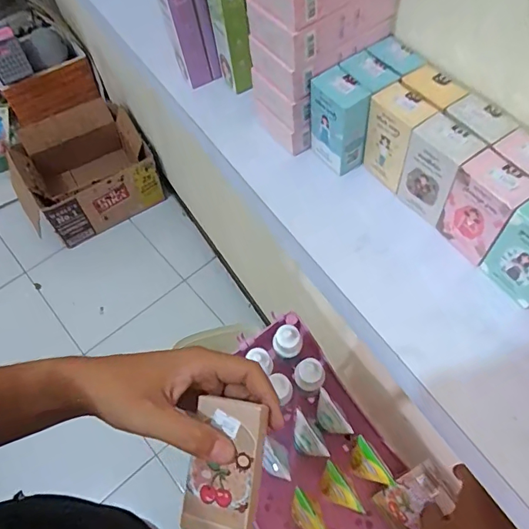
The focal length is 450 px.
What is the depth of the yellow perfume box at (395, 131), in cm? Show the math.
Endpoints: (412, 91), (370, 172)
True span: about 8.0 cm
Span in the image = sqrt((412 - 370)^2 + (172 - 91)^2) = 91 px
Distance from the camera = focal length * true span / span in the image = 450 * 8.0 / 91 = 39.6 cm
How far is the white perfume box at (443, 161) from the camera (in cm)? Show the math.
Endpoints: (458, 123), (407, 205)
True span: about 7.8 cm
Span in the image = sqrt((458 - 407)^2 + (205 - 123)^2) = 97 px
Distance from the camera = focal length * true span / span in the image = 450 * 7.8 / 97 = 36.2 cm
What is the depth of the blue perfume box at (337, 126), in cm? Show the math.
Endpoints: (337, 65), (337, 174)
True span: about 9.9 cm
Span in the image = 174 - 65 = 109 px
Distance from the camera = focal length * true span / span in the image = 450 * 9.9 / 109 = 40.9 cm
